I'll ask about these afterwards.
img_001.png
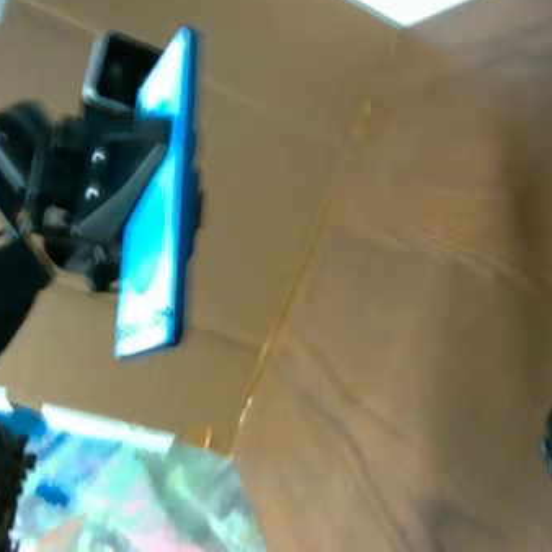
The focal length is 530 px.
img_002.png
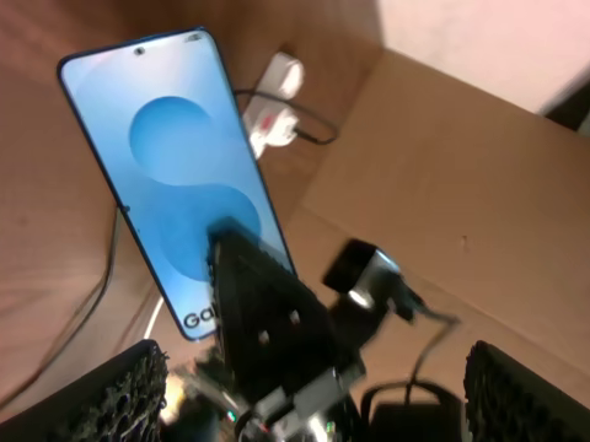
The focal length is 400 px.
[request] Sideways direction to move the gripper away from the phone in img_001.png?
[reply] Right
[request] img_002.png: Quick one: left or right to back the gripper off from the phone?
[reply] Right
